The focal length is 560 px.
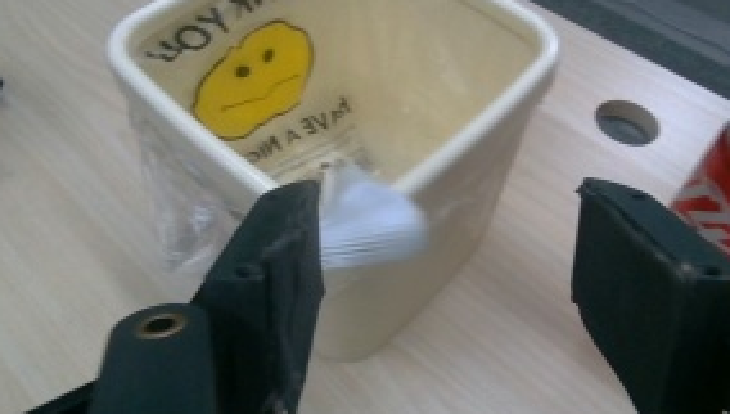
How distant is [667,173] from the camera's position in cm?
39.1

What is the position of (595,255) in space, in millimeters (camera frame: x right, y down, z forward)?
(38, 8, 90)

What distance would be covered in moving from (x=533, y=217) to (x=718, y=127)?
0.187m

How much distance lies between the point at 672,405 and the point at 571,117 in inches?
15.14

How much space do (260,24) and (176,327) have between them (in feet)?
0.881

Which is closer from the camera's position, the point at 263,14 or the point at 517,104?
the point at 517,104

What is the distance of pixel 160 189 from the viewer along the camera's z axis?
26.3 cm

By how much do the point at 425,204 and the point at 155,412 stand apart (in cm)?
16.3

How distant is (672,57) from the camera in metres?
1.447

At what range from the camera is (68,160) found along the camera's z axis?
0.398m

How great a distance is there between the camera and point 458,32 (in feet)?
0.947

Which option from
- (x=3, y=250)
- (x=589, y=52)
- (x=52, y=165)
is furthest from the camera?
(x=589, y=52)

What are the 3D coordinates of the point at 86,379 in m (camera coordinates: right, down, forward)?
(-0.148, 0.091, 0.308)

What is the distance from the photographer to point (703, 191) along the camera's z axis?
0.750 feet

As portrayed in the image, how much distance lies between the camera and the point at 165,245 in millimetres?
256

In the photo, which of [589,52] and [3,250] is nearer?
[3,250]

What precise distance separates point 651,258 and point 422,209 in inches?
5.43

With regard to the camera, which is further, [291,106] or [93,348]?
[291,106]

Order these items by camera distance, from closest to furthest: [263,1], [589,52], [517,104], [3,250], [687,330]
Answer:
[687,330]
[517,104]
[263,1]
[3,250]
[589,52]

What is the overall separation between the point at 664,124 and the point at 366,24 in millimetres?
252

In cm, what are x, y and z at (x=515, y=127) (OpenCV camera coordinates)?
(6.8, -3.6, 24.6)

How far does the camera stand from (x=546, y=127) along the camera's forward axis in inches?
16.44

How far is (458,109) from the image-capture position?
0.321m
